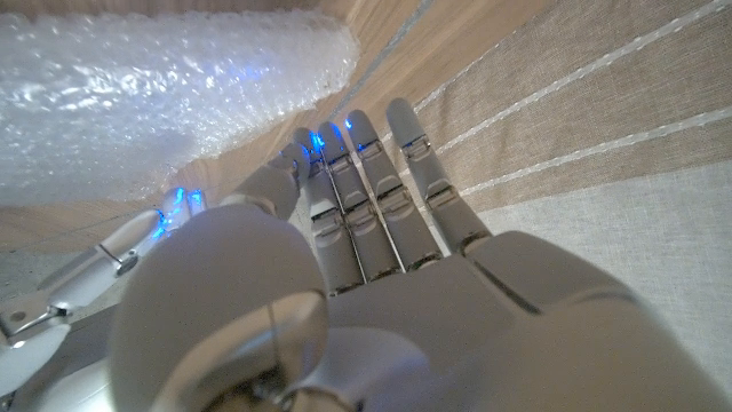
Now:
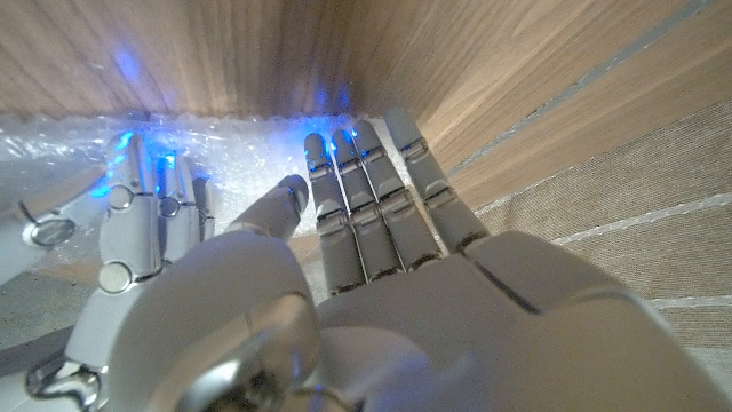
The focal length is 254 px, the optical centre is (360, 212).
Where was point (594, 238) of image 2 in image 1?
[513, 115]
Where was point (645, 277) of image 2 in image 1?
[549, 141]
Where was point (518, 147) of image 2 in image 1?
[442, 19]
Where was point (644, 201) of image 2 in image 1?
[553, 71]
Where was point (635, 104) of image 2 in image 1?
out of view
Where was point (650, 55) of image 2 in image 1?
out of view
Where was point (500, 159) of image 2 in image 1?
[427, 37]
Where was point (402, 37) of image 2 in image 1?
out of view
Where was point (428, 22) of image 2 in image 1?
out of view
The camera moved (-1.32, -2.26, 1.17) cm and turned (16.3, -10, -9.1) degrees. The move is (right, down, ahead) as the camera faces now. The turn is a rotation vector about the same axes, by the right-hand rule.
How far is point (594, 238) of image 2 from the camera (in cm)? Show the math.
Match in image 1: (513, 115)
Lens distortion: small, but non-square pixels can throw off triangulation
Depth by eye ≈ 41.1 cm
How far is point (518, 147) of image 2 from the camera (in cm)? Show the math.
Match in image 1: (442, 19)
Lens distortion: small, but non-square pixels can throw off triangulation
Depth by eye ≈ 27.2 cm
